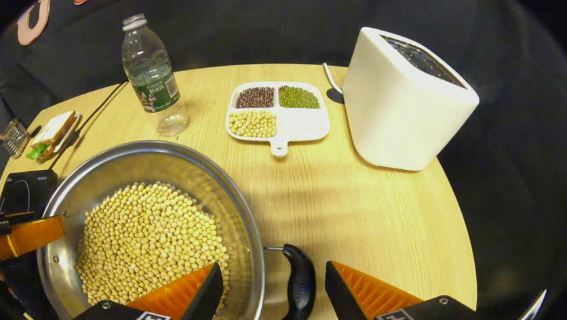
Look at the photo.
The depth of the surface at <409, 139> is 23.8 centimetres.
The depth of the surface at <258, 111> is 33.7 centimetres.
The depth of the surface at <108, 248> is 18.1 centimetres.
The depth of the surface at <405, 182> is 28.5 centimetres.
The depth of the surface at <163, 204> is 23.1 centimetres.
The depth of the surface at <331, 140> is 32.9 centimetres.
